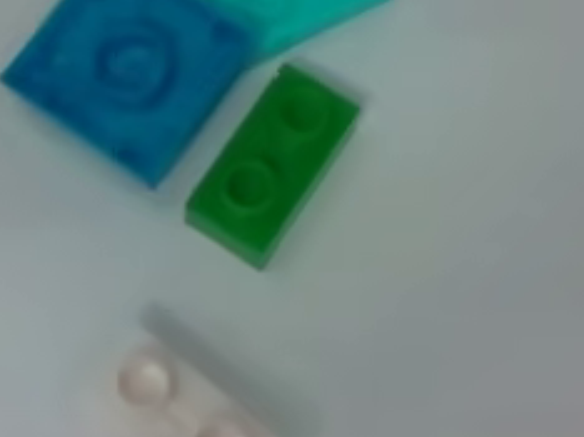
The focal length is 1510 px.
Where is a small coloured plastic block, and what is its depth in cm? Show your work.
Location: (188, 88)
Edges: (54, 5), (205, 116)
Apparent span = sqrt((205 - 54)^2 + (116 - 5)^2) = 187 px
Actual span ≈ 3.2 cm
Depth = focal length * actual span / apparent span = 1510 * 3.2 / 187 = 25.8 cm
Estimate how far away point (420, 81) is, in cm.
26.2
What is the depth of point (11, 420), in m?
0.244
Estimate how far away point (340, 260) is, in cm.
25.1
